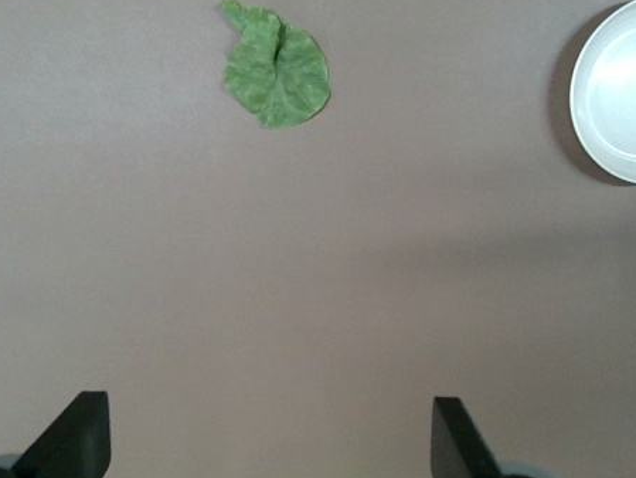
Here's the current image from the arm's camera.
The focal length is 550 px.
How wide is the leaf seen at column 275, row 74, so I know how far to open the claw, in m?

0.104 m

